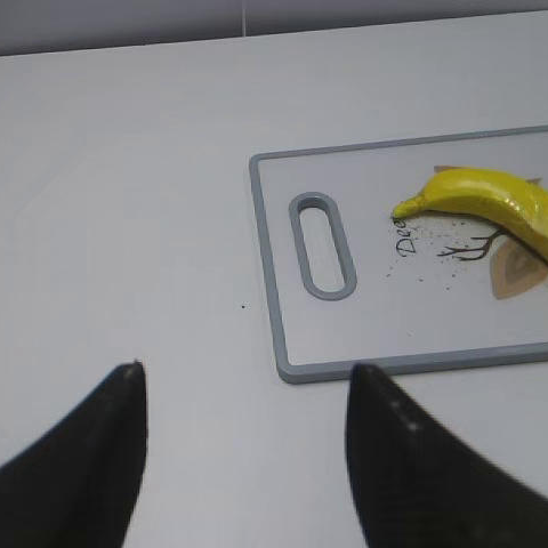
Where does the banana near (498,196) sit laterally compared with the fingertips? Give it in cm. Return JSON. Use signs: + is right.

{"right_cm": 19.1}

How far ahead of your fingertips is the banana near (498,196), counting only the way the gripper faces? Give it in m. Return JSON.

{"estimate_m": 0.309}

